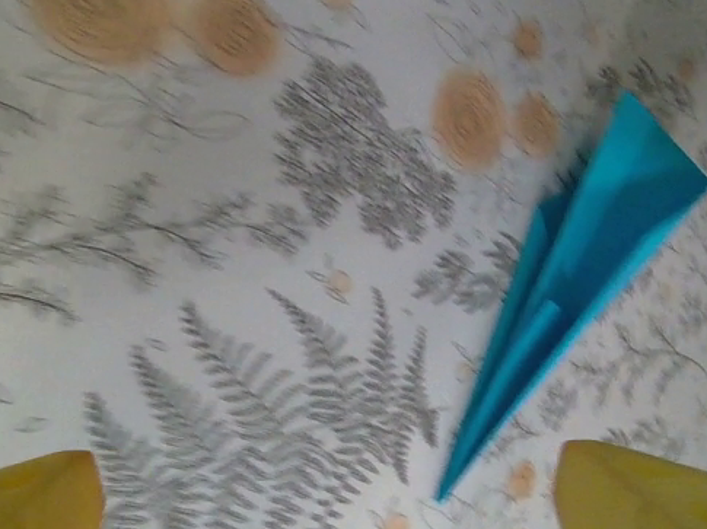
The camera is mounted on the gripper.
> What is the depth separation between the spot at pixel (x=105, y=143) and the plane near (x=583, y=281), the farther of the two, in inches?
About 3.8 in
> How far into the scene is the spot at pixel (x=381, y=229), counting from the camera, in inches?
About 8.4 in
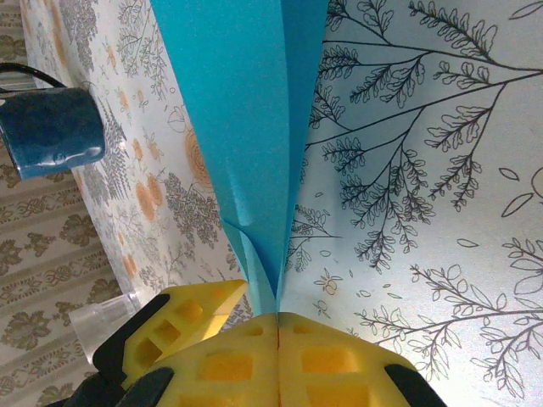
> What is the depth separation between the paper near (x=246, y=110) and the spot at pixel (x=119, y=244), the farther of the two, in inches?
About 14.1 in
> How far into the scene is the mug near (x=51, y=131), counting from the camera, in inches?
About 12.7 in
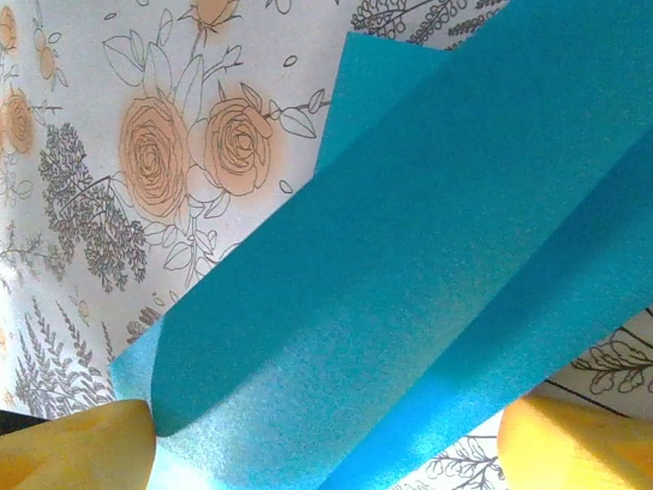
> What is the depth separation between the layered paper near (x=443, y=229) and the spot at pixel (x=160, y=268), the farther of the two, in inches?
About 3.4 in
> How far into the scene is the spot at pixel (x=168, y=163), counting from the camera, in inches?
About 5.8 in
